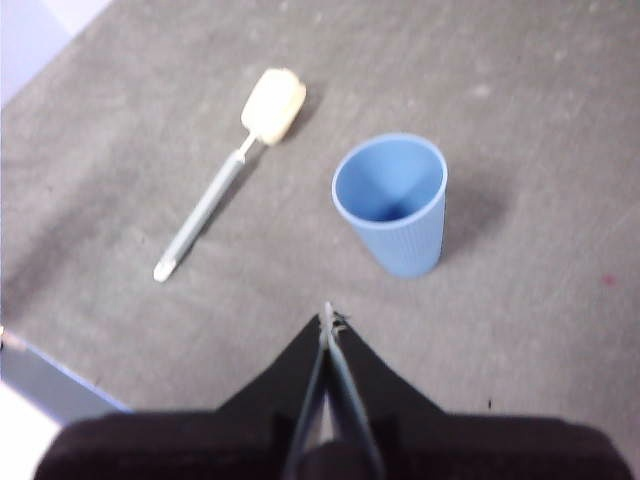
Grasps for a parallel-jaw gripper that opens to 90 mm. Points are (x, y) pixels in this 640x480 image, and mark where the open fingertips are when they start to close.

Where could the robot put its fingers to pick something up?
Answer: [[336, 219], [454, 183]]

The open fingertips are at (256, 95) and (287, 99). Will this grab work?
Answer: No

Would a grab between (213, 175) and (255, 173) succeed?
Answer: Yes

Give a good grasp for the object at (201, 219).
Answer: [[227, 153], [255, 178]]

